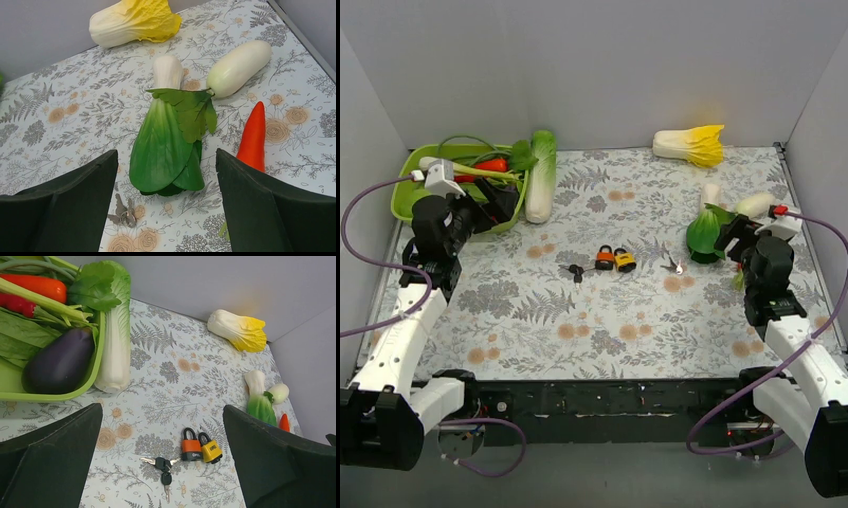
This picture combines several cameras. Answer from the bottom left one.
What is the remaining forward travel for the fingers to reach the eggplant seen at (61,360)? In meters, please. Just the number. 0.141
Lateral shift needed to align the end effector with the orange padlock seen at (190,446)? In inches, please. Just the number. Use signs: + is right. 2.3
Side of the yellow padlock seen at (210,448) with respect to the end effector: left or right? right
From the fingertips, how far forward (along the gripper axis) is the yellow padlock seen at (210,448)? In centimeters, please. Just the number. 10.0
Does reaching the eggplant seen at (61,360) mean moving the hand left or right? left
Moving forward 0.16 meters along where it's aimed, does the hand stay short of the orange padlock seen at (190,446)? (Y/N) N
